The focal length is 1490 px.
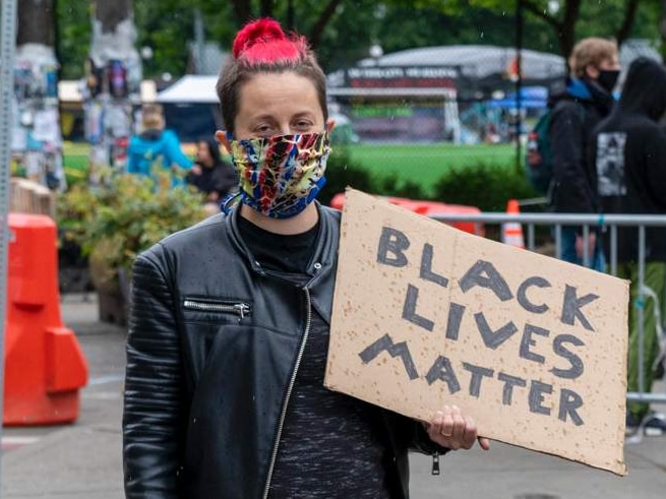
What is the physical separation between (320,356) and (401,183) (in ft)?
71.3

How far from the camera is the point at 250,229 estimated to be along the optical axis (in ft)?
9.49

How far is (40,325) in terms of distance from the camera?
874cm

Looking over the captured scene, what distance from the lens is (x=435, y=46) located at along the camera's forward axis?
212 ft

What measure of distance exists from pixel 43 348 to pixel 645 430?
3.48 metres

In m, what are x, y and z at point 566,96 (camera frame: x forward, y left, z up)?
(8.89, -1.40, 0.92)

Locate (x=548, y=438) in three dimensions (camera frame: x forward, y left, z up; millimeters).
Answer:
(2862, -415, -364)

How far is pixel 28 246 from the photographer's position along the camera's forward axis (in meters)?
8.48

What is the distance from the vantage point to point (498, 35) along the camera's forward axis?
55140mm

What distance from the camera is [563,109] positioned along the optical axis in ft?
28.9

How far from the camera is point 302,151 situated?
281 centimetres

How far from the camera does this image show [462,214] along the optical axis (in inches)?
309

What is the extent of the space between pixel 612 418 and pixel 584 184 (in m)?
5.90

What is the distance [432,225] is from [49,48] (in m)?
14.9

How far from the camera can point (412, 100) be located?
18.2 metres

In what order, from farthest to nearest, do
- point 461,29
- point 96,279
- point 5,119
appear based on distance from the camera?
point 461,29, point 96,279, point 5,119

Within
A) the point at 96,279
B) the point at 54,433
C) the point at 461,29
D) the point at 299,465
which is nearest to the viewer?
the point at 299,465

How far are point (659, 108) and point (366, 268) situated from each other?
5.46m

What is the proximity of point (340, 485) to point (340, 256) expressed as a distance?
1.42 feet

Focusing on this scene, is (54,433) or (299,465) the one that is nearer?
(299,465)

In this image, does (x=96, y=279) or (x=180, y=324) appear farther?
(x=96, y=279)

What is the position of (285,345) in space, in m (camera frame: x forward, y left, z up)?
(2.79, 0.09, -0.18)
